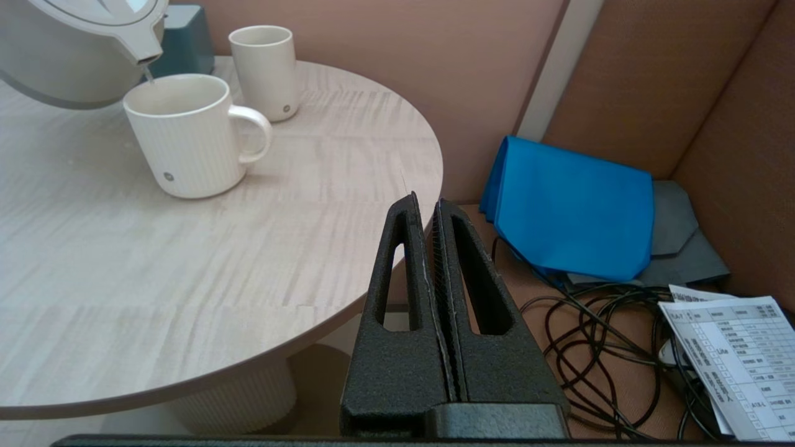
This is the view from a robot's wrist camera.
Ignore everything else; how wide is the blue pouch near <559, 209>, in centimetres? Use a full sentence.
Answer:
The width across the blue pouch near <559, 209> works out to 31.1 cm.
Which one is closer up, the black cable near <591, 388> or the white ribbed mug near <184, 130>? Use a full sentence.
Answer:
The nearer to the camera, of the black cable near <591, 388> and the white ribbed mug near <184, 130>, is the white ribbed mug.
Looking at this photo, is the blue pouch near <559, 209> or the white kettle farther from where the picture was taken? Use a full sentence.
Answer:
Of the blue pouch near <559, 209> and the white kettle, the more remote from the camera is the blue pouch.
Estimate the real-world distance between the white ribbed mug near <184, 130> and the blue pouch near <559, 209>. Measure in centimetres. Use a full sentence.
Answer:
Going straight from the white ribbed mug near <184, 130> to the blue pouch near <559, 209> covers 61.3 cm.
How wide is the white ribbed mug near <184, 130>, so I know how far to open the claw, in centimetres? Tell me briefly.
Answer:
The white ribbed mug near <184, 130> measures 10.6 cm across.
